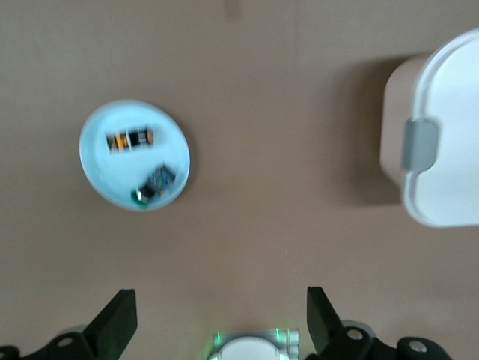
To be level with the light blue plate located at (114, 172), the gripper must still advance 353 millimeters.
To point right at the light blue plate, I need to shift 216 millimeters to the left and 50 millimeters up.
